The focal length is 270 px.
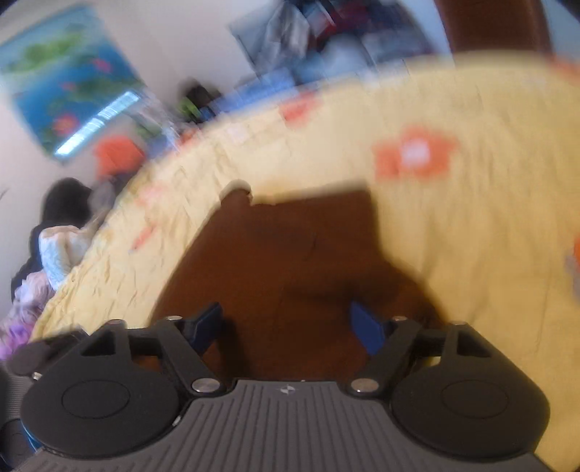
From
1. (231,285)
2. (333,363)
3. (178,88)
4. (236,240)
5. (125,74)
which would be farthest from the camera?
(178,88)

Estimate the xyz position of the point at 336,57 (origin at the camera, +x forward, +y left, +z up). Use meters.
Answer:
(1.462, -0.342, 1.218)

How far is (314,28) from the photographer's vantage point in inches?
53.30

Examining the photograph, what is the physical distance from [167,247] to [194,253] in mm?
168

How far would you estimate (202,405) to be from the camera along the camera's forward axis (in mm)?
49

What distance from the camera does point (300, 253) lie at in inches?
7.02

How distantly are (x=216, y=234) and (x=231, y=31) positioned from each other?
2606 millimetres

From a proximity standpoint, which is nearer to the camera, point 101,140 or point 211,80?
point 101,140

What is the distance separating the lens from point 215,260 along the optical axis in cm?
20.4

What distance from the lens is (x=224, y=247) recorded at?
0.21m

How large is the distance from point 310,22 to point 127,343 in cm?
194.8

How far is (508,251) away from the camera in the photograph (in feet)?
0.44

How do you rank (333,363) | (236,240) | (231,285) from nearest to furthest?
(333,363)
(231,285)
(236,240)

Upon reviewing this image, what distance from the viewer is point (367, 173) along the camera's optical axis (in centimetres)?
26.6

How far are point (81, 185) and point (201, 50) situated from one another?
2.16m

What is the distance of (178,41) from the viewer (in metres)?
2.07

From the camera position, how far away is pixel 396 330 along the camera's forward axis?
85 mm

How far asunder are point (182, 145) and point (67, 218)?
502mm

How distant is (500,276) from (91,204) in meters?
1.15

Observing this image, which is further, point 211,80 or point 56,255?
point 211,80

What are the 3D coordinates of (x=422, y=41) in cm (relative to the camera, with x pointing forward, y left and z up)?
(130.1, -95.8, 138.5)

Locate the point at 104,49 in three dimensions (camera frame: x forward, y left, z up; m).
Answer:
(1.637, 1.734, 1.833)

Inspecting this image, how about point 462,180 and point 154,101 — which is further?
point 154,101
